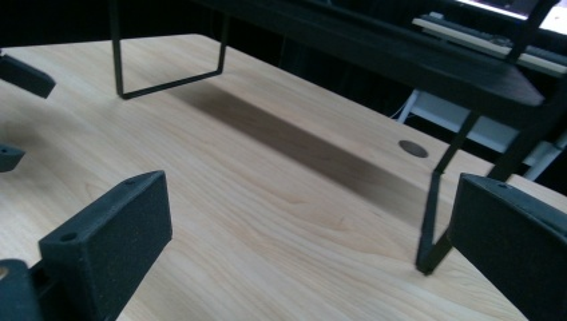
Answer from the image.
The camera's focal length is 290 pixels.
In this photo, of pixel (214, 151) and pixel (106, 50), the one closer to the camera is pixel (214, 151).
Seen from the camera, pixel (39, 100) lies at a depth of 284 millimeters.
The real-world distance between pixel (106, 50) and pixel (316, 236) is approximately 392 millimeters.
